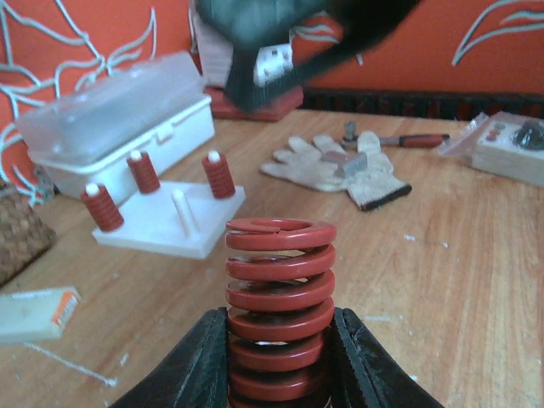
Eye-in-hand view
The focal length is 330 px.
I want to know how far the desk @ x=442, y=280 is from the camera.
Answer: Approximately 11.4 inches.
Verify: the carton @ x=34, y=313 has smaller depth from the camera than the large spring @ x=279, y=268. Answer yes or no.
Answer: No.
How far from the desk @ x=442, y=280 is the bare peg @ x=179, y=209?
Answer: Approximately 10.2 inches.
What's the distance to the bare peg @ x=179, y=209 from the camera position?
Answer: Approximately 13.5 inches.
